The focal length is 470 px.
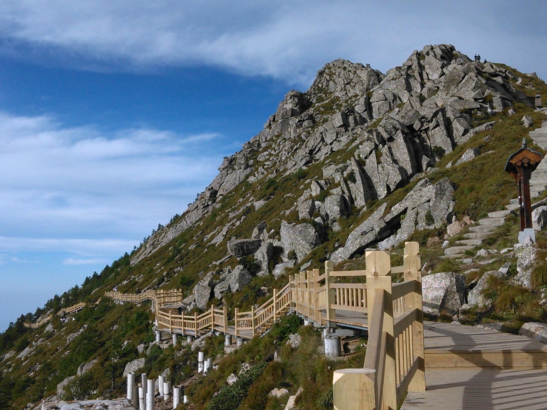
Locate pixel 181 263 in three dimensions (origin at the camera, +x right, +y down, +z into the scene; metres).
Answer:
(-11.21, 7.09, 57.57)

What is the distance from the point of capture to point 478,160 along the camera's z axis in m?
32.7

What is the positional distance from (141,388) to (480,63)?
169ft

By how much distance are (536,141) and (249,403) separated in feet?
95.0

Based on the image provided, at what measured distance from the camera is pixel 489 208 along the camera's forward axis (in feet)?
84.7

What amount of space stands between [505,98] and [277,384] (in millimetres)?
43532

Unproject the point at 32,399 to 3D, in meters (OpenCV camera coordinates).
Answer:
(-19.83, 15.99, 38.55)

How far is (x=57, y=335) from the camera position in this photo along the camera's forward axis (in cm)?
6007

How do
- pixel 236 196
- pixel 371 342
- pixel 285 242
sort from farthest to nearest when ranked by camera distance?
pixel 236 196 → pixel 285 242 → pixel 371 342

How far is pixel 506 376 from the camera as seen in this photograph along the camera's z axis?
264 inches

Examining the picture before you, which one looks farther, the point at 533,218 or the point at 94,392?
the point at 94,392

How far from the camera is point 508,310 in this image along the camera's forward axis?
11.4 metres

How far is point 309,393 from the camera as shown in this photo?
9.72 meters

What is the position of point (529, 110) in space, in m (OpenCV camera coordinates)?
(23.22, -8.59, 43.77)

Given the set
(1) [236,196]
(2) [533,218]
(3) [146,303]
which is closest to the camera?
(2) [533,218]

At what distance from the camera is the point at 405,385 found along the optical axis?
4785mm

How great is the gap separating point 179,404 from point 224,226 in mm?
40363

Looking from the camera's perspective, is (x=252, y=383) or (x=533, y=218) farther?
(x=533, y=218)

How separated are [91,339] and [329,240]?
2502 cm

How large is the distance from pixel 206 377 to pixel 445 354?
50.6 feet

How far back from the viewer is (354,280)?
2450 centimetres

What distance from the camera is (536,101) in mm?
45747

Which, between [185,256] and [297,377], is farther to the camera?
[185,256]
